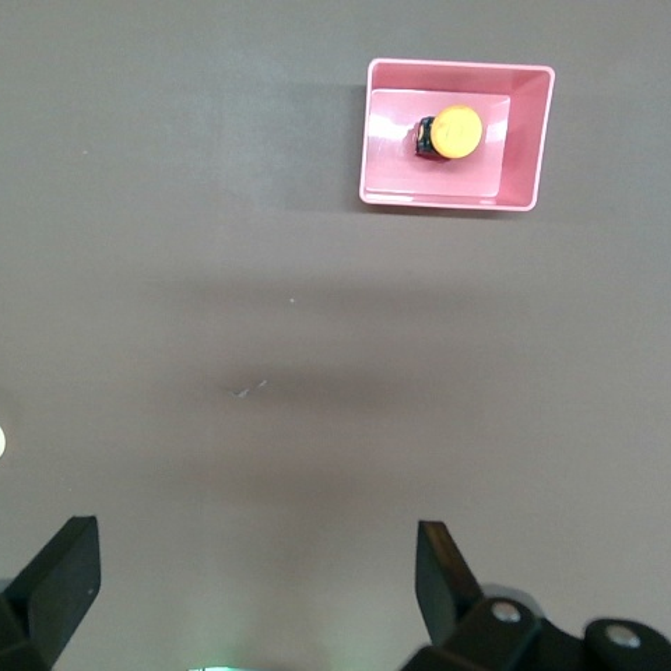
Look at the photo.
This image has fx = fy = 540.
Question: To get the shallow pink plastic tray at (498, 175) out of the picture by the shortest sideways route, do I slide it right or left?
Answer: right

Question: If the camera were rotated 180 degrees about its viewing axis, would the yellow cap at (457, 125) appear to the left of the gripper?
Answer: yes

